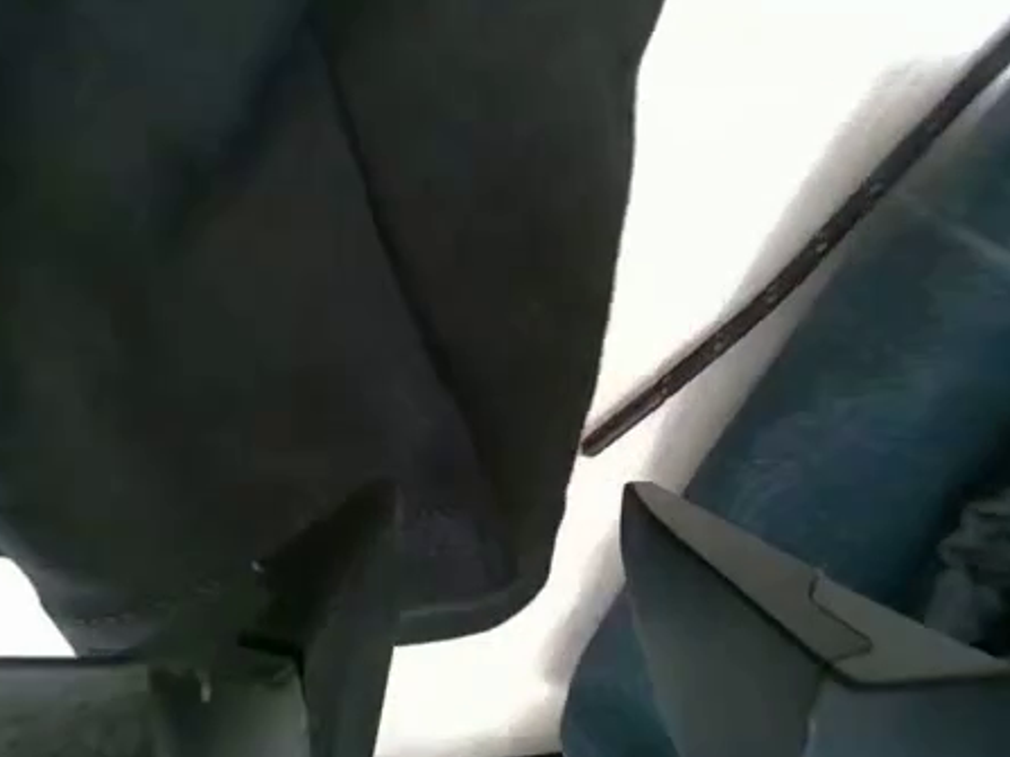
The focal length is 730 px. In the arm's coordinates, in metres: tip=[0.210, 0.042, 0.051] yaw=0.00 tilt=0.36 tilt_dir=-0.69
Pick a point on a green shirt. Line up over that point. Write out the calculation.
Green shirt: at (979, 317)
Where the gripper would land: (433, 375)
Gap right in the picture ~ 0.100 m
Gap up in the picture ~ 0.011 m
Picture right, in the arm's axes = (cos(yaw), sin(yaw)) = (cos(0.00), sin(0.00)) = (1.000, 0.000)
Picture up, in the arm's axes = (-sin(yaw), cos(yaw)) = (0.000, 1.000)
Move = gap right * picture right + gap up * picture up = 0.100 * (1.000, 0.000) + 0.011 * (0.000, 1.000) = (0.100, 0.011) m
New position = tip + move = (0.210, 0.042) + (0.100, 0.011) = (0.310, 0.053) m
Length of the move = sqrt(0.100**2 + 0.011**2) = 0.101 m
Lined up before the move (within 0.02 m)? 0.101 >= 0.02, so no
